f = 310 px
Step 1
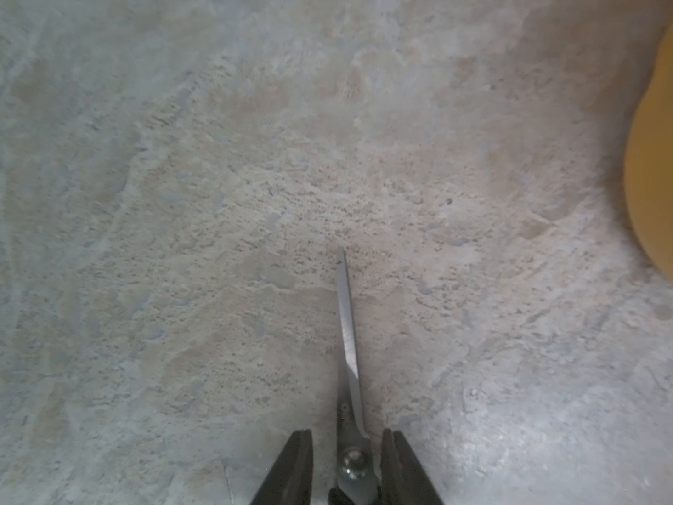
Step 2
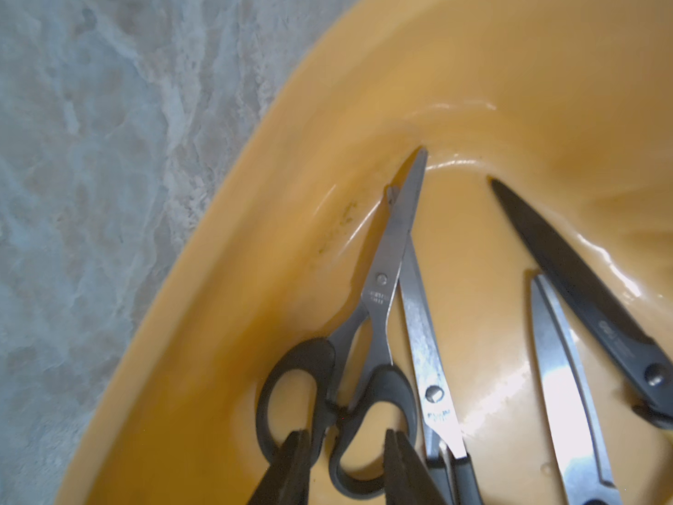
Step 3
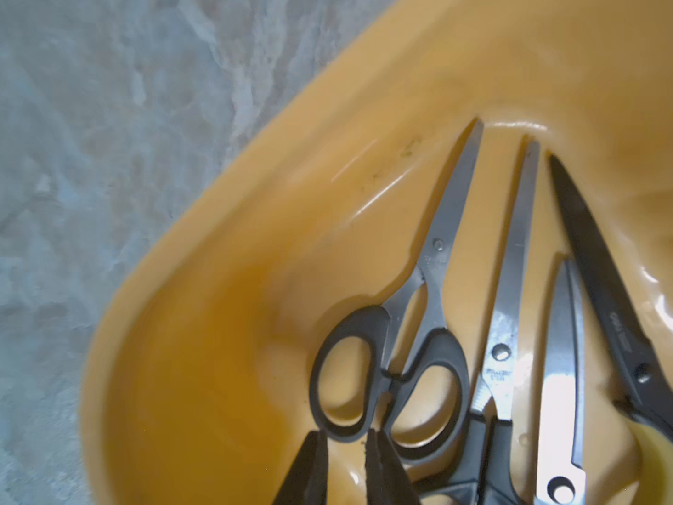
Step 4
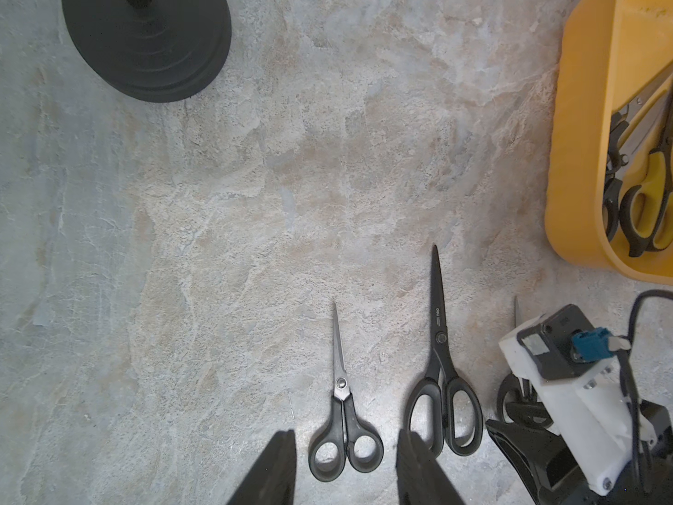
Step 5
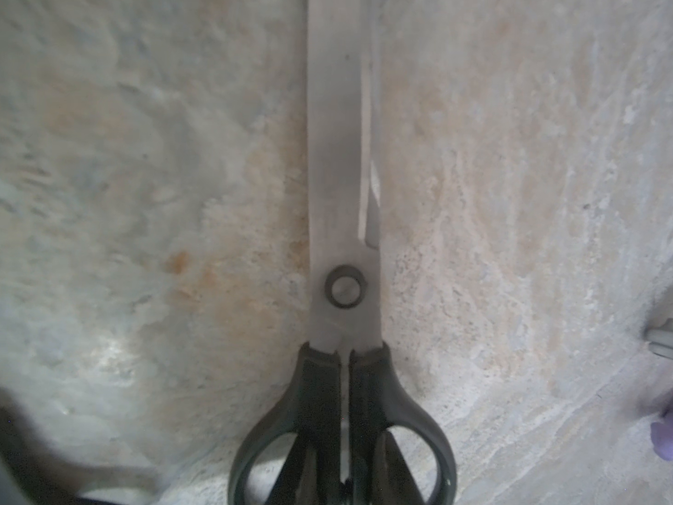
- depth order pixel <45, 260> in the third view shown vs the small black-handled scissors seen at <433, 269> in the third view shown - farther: pixel <45, 260> in the third view shown
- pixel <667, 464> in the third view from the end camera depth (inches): 4
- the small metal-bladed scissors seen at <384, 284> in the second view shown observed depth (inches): 4
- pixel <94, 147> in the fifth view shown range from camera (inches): 2
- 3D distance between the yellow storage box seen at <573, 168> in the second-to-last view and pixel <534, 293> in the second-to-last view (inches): 4
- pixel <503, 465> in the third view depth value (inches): 4
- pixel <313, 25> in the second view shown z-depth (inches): 4
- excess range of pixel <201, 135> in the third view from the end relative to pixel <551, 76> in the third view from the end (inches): 1
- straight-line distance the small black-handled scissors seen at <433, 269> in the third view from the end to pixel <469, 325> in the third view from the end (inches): 1
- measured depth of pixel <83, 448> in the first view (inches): 4
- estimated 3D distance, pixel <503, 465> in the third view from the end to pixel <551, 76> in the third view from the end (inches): 5
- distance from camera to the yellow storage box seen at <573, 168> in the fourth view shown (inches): 9
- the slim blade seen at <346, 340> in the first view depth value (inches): 4
